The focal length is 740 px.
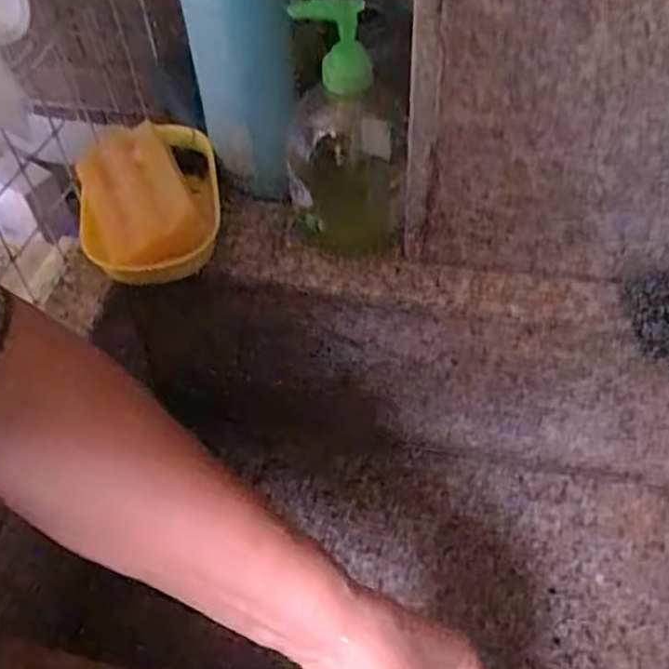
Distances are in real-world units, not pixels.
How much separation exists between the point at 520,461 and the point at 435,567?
0.124 meters

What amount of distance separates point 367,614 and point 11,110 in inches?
14.07

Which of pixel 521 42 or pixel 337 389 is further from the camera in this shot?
pixel 337 389

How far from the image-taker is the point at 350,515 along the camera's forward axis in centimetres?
65.3

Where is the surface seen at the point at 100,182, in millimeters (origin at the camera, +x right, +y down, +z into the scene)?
(-168, -109, 539)

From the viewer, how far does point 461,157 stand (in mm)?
464

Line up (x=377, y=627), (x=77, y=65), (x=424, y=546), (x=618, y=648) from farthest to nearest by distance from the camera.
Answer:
1. (x=77, y=65)
2. (x=424, y=546)
3. (x=618, y=648)
4. (x=377, y=627)

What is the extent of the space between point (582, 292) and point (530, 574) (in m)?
0.251

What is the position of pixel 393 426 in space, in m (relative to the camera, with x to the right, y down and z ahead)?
(0.053, 0.083, 0.663)

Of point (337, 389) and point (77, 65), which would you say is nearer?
point (337, 389)

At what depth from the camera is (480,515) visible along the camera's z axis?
2.124 feet

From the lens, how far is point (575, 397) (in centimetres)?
58.0

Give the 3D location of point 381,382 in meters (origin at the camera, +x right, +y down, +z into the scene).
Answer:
(0.040, 0.041, 0.622)

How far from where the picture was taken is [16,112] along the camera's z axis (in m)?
0.457

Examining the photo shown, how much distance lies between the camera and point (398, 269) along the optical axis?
525mm

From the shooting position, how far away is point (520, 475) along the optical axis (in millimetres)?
672

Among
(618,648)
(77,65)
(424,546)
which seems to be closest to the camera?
(618,648)

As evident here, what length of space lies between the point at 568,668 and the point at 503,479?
163 mm

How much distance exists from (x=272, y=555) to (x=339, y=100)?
0.286m

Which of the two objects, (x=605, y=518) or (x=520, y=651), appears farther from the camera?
(x=605, y=518)

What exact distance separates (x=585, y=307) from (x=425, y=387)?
156 mm

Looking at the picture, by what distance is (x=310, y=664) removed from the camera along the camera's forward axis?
1.239 ft

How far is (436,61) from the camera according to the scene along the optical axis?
41.1 cm
